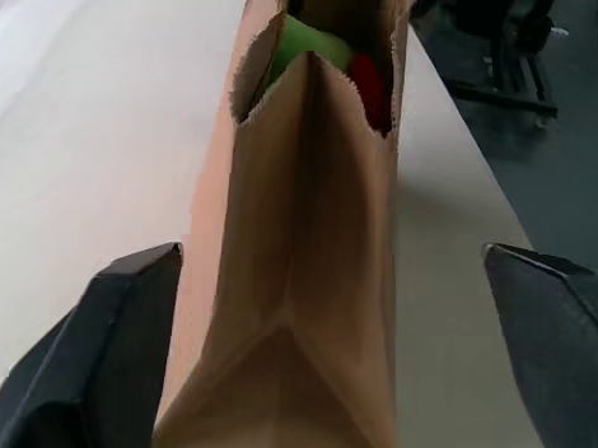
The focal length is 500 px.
the spot at pixel (115, 274) depth value ... 8 cm
the spot at pixel (36, 79) camera distance ... 31 cm
straight-line distance the spot at pixel (115, 274) to the spot at pixel (6, 59) ... 31 cm
the spot at pixel (541, 388) vs the spot at pixel (14, 115) nearer ... The spot at pixel (541, 388)
